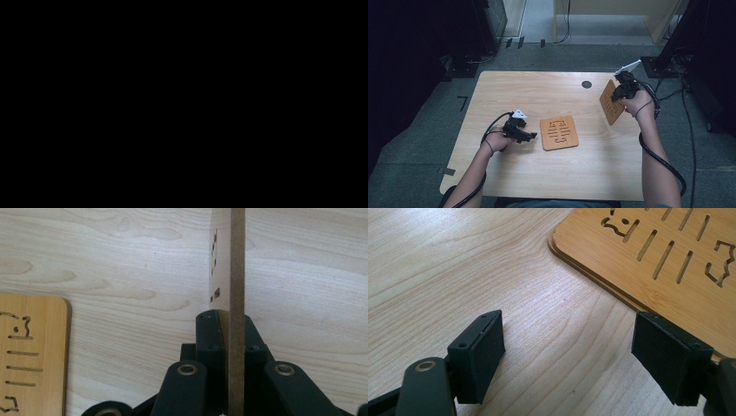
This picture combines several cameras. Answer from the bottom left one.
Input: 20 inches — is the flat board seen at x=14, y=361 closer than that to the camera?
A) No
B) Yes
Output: B) Yes
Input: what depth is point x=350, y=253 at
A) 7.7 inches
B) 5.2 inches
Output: A) 7.7 inches
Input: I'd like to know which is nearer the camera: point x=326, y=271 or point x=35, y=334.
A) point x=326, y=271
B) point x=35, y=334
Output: A) point x=326, y=271
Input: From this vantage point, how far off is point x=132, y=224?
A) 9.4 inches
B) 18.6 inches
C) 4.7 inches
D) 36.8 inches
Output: A) 9.4 inches
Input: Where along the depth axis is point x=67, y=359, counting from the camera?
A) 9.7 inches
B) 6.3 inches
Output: A) 9.7 inches
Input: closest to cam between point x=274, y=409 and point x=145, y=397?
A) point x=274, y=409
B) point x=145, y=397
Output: A) point x=274, y=409
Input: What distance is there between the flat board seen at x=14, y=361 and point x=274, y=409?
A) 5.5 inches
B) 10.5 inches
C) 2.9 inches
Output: B) 10.5 inches
